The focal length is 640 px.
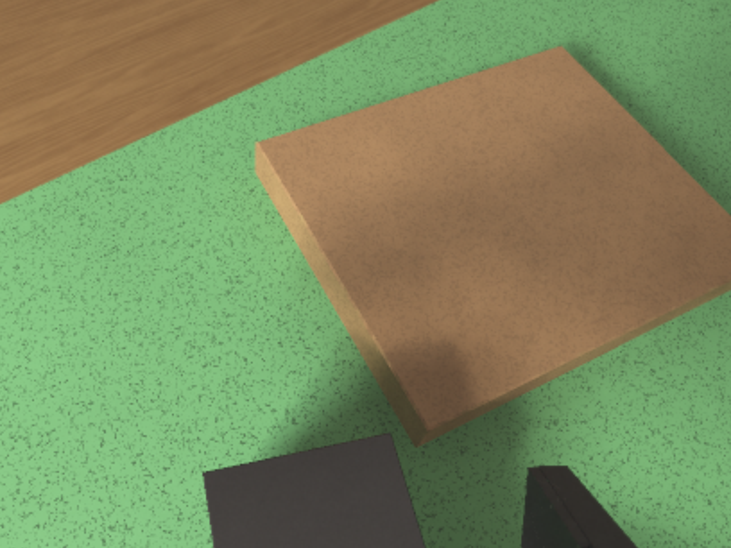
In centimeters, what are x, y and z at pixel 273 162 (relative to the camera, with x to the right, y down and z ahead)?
(-3.8, -4.5, 25.5)

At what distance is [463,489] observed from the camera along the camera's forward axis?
0.22 m

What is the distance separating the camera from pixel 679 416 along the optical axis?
245 millimetres

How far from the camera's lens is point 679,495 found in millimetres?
229

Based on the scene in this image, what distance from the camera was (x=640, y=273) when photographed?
0.25 metres

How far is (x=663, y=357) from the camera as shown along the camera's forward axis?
25.7 centimetres

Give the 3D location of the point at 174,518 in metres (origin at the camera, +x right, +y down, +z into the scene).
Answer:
(-0.061, 0.078, 0.198)

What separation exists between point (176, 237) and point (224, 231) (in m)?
0.02

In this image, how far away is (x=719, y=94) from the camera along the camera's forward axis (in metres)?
0.35

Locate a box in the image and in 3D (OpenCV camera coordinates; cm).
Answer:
[498, 233], at (5.1, -1.5, 25.2)

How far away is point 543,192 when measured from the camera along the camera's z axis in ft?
0.88

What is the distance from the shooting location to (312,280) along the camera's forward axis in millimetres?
252
